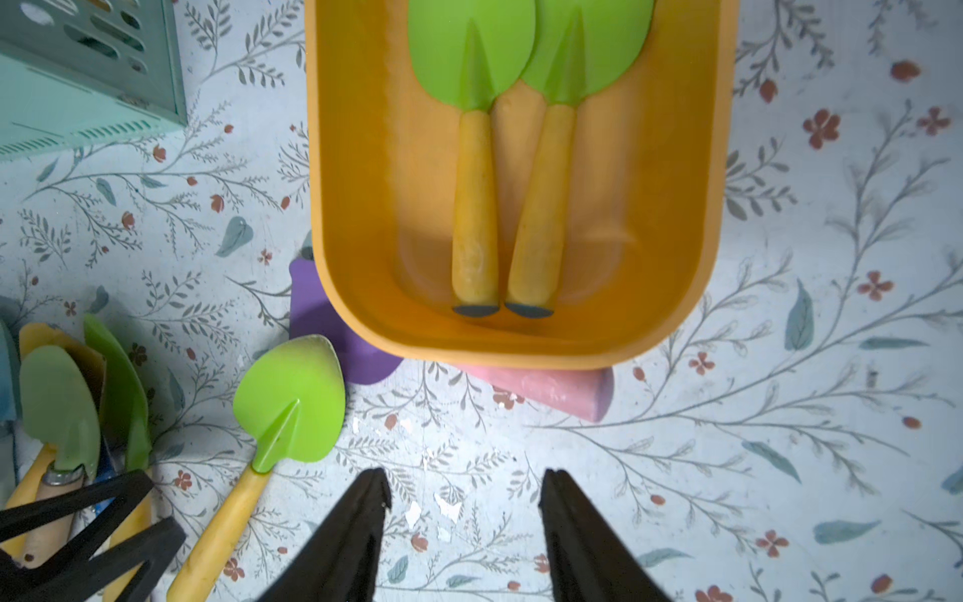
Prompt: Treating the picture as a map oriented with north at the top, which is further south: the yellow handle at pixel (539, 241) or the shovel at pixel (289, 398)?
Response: the shovel

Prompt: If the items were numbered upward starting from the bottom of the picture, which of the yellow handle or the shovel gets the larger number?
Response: the yellow handle

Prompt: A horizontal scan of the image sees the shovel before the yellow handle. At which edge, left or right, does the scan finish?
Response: right

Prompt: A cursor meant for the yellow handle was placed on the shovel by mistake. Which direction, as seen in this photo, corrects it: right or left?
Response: right

